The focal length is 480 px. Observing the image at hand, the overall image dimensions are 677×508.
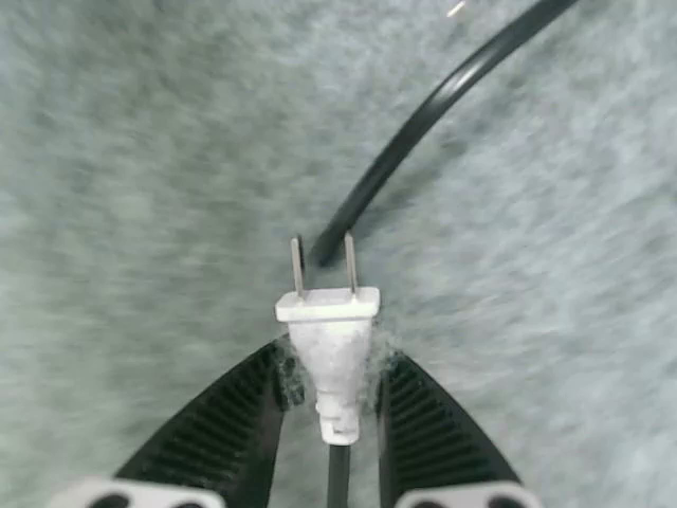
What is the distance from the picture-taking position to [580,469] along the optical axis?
0.427 feet

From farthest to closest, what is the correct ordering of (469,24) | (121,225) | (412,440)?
1. (121,225)
2. (469,24)
3. (412,440)

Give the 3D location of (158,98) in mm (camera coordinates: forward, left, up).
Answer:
(124, 49, 40)

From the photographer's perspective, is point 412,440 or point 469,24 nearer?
point 412,440

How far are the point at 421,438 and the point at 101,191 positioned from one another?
107 millimetres

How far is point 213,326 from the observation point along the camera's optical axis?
0.139 meters

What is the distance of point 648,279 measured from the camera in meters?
0.114

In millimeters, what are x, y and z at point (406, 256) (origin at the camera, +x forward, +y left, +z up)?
(123, -15, -1)

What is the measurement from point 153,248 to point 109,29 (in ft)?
0.188

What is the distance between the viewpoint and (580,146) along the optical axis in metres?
0.109

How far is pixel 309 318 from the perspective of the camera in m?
0.108

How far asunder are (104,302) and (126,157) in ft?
0.147

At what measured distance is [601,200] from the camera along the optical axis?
0.366 feet

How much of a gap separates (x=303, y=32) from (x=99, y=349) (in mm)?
111

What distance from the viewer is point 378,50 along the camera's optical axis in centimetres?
11.2

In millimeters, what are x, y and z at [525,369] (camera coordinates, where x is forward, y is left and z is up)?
(126, -46, -30)

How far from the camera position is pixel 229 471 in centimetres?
8.1

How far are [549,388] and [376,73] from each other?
0.301ft

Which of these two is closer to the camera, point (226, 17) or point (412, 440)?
point (412, 440)

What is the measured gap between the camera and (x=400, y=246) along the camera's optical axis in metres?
0.123

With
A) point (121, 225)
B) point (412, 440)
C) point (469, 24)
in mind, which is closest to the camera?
point (412, 440)

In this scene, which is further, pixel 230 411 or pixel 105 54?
pixel 105 54

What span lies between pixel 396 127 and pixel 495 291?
1.90 inches
